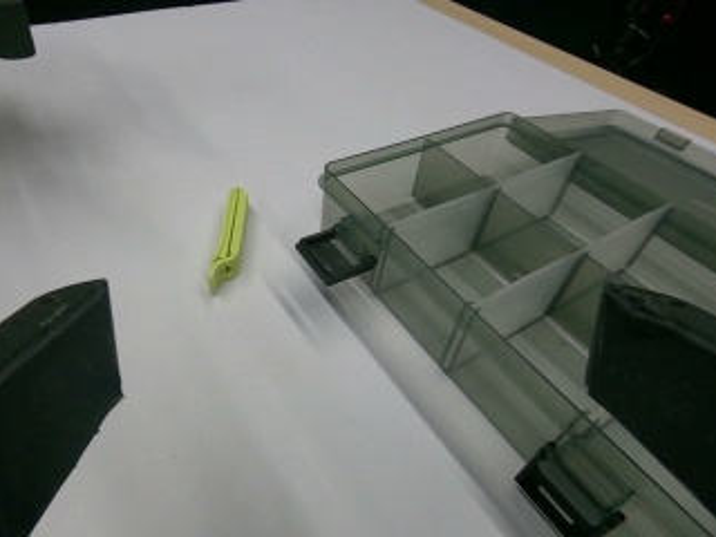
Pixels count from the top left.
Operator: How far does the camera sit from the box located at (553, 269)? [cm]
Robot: 19.8
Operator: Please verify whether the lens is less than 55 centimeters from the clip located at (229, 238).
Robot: Yes
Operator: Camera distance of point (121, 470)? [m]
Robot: 0.157
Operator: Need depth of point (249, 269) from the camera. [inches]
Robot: 9.0
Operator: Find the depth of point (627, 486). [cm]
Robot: 14.0
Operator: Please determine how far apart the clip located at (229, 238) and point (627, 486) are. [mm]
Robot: 175
